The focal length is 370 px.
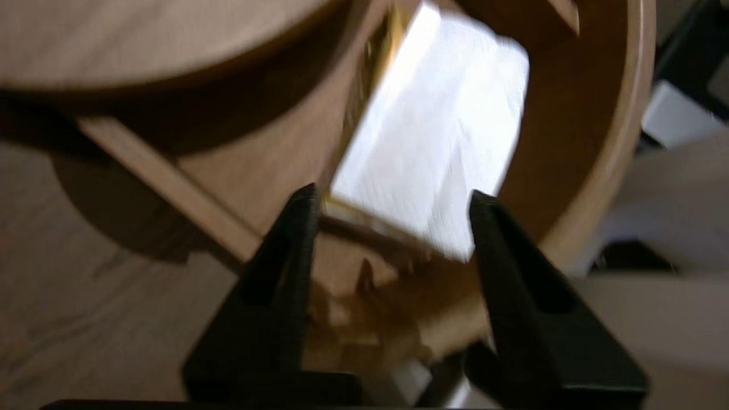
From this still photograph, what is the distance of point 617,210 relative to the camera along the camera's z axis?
261 mm

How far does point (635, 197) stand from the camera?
0.817 feet

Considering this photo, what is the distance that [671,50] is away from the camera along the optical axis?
333 millimetres

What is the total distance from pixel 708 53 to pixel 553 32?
0.660 feet

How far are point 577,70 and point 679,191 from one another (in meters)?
0.098

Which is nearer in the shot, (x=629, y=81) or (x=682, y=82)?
(x=629, y=81)

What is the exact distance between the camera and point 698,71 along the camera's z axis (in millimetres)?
334

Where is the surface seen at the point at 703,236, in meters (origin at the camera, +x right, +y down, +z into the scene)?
(0.201, 0.015, 0.218)

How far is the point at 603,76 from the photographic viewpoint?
0.226 m

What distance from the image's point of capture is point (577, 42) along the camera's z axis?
0.247 m

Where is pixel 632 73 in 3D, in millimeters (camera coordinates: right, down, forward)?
(156, -80, 213)

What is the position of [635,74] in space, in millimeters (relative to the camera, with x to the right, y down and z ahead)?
(158, -80, 212)

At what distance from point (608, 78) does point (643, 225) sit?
0.101 m

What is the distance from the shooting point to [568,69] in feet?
0.825

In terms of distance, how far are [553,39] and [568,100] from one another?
2.01 inches

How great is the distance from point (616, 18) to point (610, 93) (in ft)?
0.157

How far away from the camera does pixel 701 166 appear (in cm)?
21.6

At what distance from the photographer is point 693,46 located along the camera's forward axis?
33.6 centimetres

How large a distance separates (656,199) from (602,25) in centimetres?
11.5
